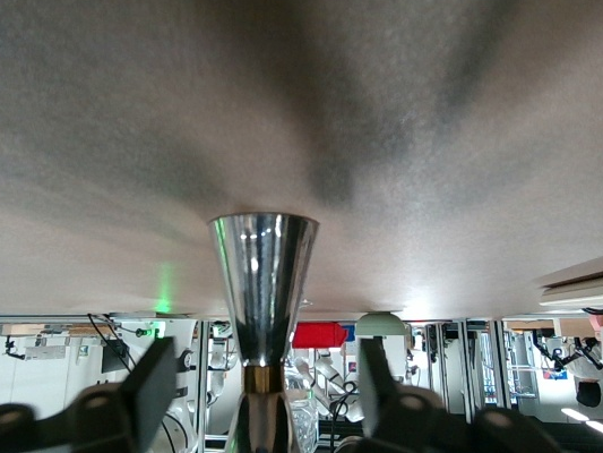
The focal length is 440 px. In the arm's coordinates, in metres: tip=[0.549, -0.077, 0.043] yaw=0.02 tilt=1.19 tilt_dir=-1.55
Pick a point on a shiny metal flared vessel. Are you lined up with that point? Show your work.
Shiny metal flared vessel: pixel (264, 272)
Spot straight below the gripper: (264, 238)
Offset right in the image ~ 0.003 m
Offset up in the image ~ 0.028 m, after correcting for the viewing angle (in raw pixels, the point is below the landing spot)
Image right, in the arm's axes = (cos(yaw), sin(yaw)) = (cos(0.02), sin(0.02)) = (1.000, 0.020)
Image up, in the arm's axes = (-sin(yaw), cos(yaw)) = (-0.020, 1.000)
Move = offset right * image right + offset up * image up = 0.003 * (1.000, 0.020) + 0.028 * (-0.020, 1.000) = (0.002, 0.028) m
Goal = tip + move = (0.549, -0.077) + (0.002, 0.028) = (0.551, -0.049) m
Distance to move = sqrt(0.002**2 + 0.028**2) = 0.028 m
Lined up (within 0.02 m)? 0.028 >= 0.02, so no
